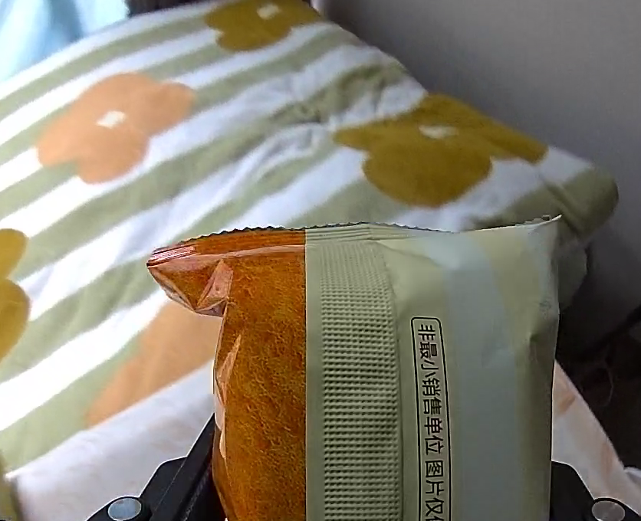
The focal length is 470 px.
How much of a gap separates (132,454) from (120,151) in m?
0.582

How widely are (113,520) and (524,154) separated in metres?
0.599

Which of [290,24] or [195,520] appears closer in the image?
[195,520]

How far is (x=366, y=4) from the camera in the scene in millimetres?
1043

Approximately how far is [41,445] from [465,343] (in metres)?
0.526

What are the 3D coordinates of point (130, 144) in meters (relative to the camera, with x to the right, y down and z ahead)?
(-0.319, -0.198, 0.728)

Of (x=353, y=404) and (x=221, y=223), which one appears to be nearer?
(x=353, y=404)

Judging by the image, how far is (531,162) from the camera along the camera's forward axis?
1.776 feet

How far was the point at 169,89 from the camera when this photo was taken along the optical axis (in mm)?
803

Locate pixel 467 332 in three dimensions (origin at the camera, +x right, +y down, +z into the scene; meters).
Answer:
(0.027, 0.013, 0.082)

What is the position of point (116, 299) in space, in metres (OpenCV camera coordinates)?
(-0.264, 0.046, 0.564)

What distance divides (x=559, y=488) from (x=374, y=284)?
0.056m

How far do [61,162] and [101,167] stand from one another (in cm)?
9.3

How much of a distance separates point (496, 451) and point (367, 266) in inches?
1.68

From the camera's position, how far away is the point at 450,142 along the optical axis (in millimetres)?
591

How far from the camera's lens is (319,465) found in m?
0.073

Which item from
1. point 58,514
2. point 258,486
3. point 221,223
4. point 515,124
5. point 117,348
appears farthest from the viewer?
point 515,124

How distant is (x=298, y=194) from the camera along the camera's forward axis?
1.922ft

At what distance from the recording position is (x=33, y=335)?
1.765ft

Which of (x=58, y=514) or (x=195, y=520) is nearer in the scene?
(x=195, y=520)

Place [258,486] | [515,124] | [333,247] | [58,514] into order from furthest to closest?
[515,124], [58,514], [333,247], [258,486]

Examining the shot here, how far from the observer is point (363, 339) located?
0.268 feet

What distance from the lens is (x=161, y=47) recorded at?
89.2 cm
